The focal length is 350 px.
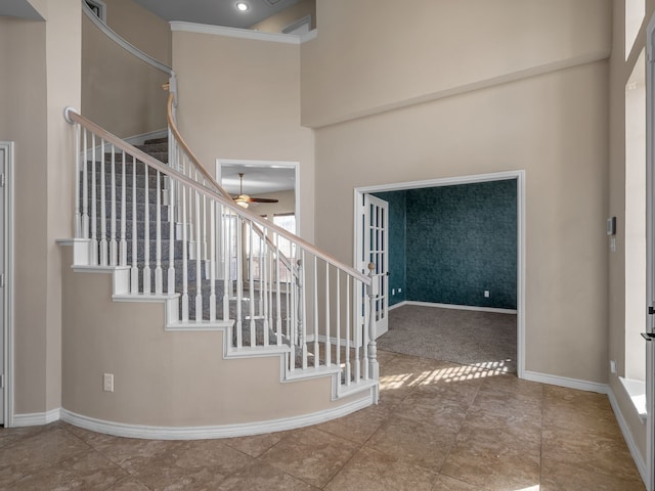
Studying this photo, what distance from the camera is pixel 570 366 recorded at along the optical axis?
10.4 feet

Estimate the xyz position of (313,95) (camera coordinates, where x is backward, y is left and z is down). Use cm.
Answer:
(-450, 18, -192)

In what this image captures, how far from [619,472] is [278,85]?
483 cm

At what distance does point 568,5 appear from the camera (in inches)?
118

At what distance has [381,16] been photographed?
3.97 meters

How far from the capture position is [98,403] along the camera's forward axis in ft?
8.02

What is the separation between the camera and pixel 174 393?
2.33 metres

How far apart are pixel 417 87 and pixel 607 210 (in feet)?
6.94

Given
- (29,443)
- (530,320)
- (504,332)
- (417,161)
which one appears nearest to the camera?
(29,443)

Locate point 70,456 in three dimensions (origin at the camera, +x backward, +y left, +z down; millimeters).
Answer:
(-2139, 1564, 1284)

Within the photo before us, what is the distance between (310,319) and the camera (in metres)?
4.68

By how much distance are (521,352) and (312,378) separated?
2.13 metres

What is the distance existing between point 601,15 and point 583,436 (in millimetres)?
3243

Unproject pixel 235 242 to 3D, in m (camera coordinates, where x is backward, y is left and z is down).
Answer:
(-2.34, 0.61, -0.02)

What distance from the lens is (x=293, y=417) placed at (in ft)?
8.20

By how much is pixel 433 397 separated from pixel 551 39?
326 cm

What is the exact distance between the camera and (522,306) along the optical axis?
11.0 ft

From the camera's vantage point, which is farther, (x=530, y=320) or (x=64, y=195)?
(x=530, y=320)

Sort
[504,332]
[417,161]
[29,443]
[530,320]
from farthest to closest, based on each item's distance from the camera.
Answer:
[504,332], [417,161], [530,320], [29,443]

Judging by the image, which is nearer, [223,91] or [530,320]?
[530,320]

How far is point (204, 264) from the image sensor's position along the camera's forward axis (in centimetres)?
341

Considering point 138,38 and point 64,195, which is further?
point 138,38

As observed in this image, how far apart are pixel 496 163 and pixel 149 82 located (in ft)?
16.0
